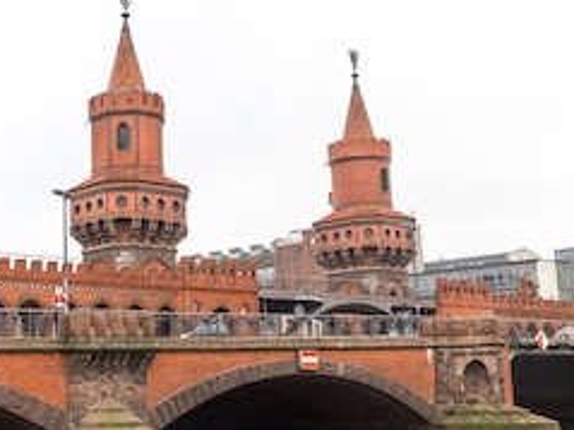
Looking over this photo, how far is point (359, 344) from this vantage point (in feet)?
137

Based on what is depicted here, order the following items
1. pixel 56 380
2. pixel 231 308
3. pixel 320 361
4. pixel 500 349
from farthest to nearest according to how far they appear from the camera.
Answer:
pixel 231 308 > pixel 500 349 > pixel 320 361 > pixel 56 380

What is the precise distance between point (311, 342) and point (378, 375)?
442 cm

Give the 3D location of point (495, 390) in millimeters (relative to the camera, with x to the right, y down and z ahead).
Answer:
(9466, 8124, 46769)

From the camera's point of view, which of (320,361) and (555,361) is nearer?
(320,361)

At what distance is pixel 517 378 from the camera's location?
2644 inches

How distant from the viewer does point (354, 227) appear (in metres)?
78.8

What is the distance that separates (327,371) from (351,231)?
129 ft

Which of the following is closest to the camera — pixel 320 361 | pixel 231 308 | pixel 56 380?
pixel 56 380

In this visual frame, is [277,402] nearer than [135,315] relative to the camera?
No

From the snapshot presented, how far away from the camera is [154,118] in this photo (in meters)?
64.1

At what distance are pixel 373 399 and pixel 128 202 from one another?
2277 cm

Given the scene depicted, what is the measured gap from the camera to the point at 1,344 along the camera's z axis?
29.5 meters

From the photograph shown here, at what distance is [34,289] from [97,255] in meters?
11.5

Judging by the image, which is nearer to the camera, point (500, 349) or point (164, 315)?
point (164, 315)

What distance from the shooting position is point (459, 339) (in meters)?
46.3

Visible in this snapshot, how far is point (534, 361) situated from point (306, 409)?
19634 millimetres

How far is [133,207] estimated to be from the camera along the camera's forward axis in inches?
2386

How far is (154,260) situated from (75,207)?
870 cm

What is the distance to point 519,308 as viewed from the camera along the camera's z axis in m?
82.4

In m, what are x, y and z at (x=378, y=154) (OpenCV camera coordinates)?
(7.13, -4.79, 80.68)

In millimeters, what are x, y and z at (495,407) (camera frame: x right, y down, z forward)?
(9343, 8781, 46123)

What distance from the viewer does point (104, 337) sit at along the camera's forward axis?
31.9m
